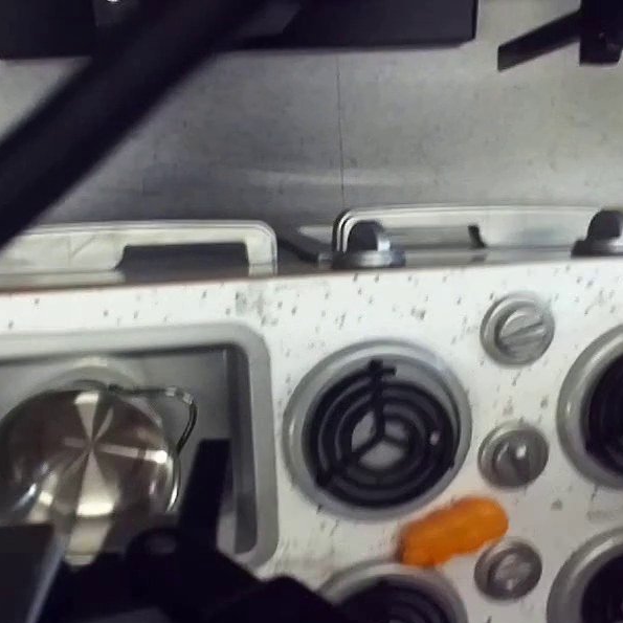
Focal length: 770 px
In reality, the round silver-grey knob near x=509, y=570 is 2.1 inches wide.
The image puts the grey rectangular sink near x=261, y=439 at a depth of 20.7 inches.
Measured point to point, the round silver-grey knob near x=509, y=570 and the grey rectangular sink near x=261, y=439 are 8.6 inches apart.
